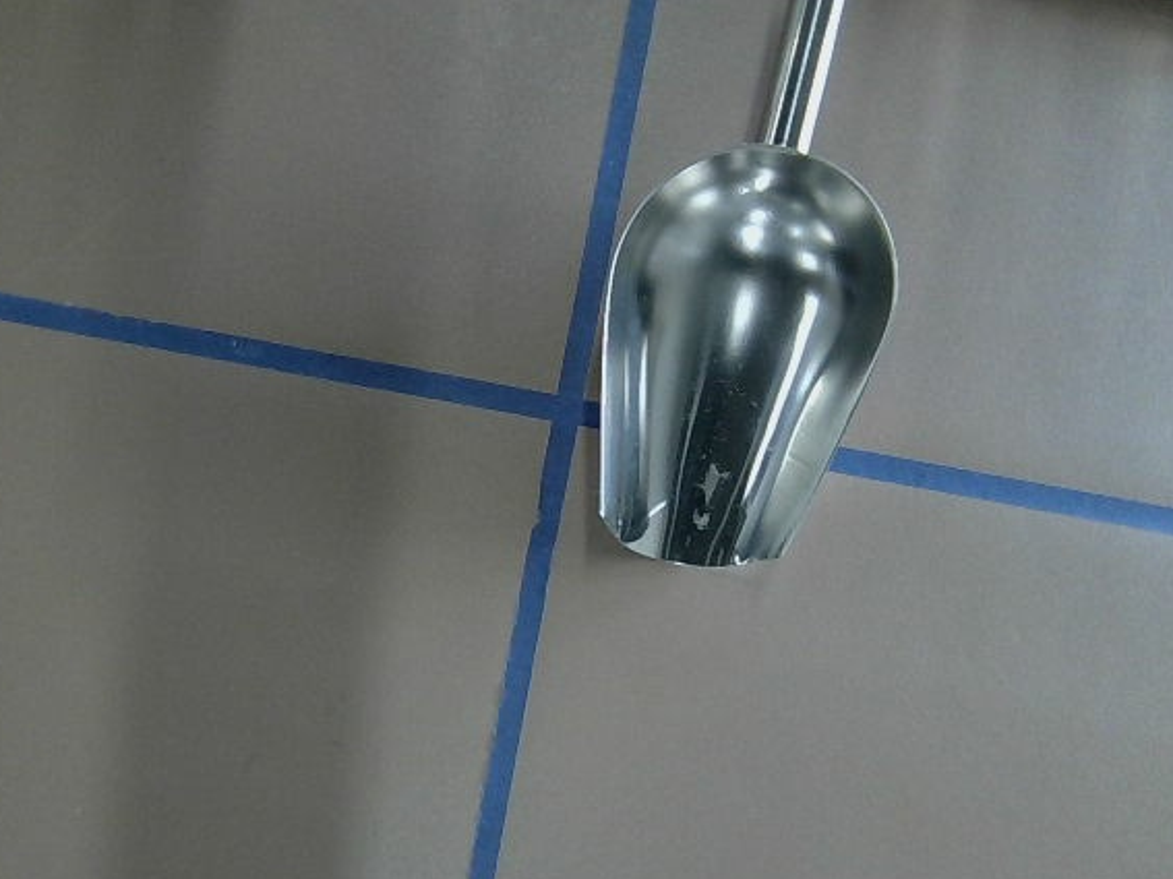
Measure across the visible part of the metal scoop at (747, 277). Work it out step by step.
True size ≈ 9.4 cm
Opposite edges: (624, 231), (885, 330)
Size in pixels = sqrt((885 - 624)^2 + (330 - 231)^2) = 279 px
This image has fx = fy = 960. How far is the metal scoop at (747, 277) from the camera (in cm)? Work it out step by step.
Distance = focal length * true size / size in pixels = 960 * 9.4 / 279 = 32.3 cm
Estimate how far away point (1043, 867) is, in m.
0.367
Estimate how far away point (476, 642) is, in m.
0.358
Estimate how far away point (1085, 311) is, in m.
0.366
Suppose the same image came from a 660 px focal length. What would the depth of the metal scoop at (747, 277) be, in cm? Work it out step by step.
Distance = focal length * true size / size in pixels = 660 * 9.4 / 279 = 22.2 cm
